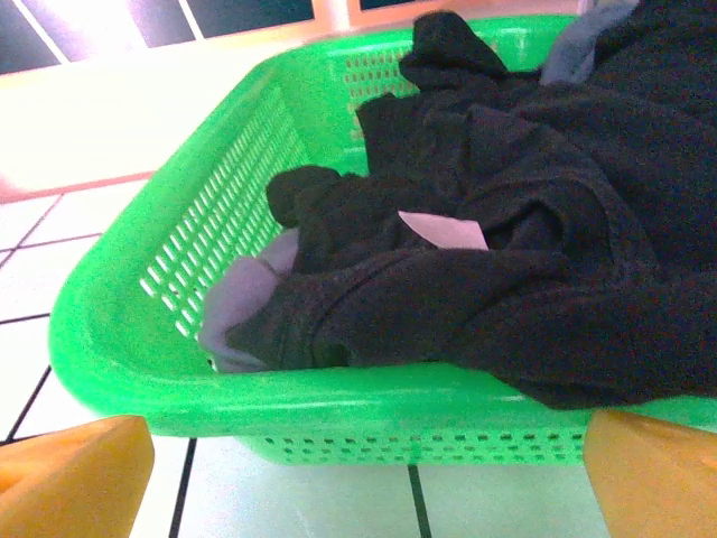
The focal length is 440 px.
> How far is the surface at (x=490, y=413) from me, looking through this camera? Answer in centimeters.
10.0 centimeters.
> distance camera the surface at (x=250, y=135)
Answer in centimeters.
29.3 centimeters.
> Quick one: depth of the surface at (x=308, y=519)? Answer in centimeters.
17.4 centimeters.
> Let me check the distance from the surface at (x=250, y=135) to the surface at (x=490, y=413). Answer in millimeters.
251 millimeters.
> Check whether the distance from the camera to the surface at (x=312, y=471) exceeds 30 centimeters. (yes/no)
No.
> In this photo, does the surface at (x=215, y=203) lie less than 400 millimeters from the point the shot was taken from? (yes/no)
Yes.
